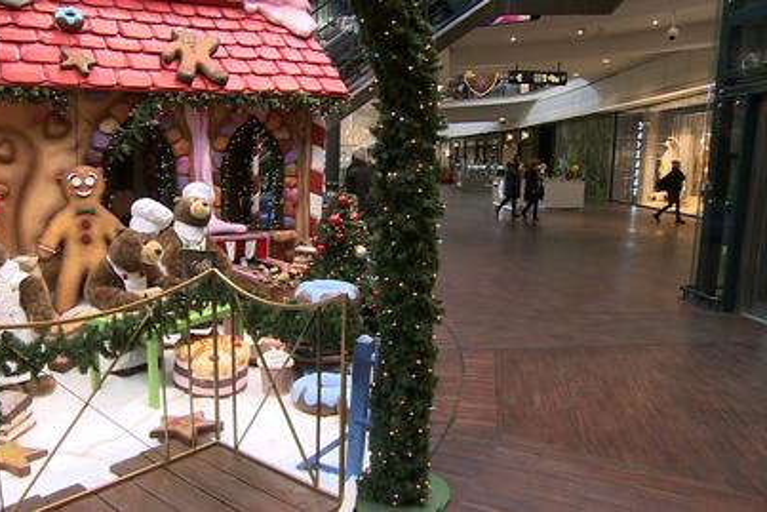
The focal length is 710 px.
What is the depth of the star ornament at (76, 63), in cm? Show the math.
Edges: (60, 51), (97, 63)
Actual size ~ 33.4 cm
Size in pixels = sqrt((97 - 60)**2 + (63 - 51)**2) = 39 px
Distance from the camera = focal length * actual size / size in pixels = 710 * 33.4 / 39 = 608.1 cm
